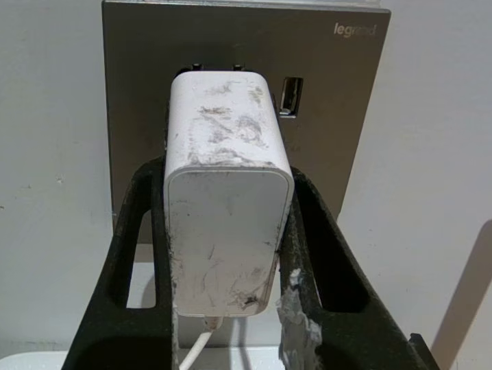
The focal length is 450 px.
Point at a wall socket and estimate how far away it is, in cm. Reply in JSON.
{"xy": [154, 65], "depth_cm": 14.1}
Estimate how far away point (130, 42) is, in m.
0.137
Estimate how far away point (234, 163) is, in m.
0.099
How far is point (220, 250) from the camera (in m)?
0.113
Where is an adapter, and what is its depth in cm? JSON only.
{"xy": [225, 216], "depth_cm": 10.7}
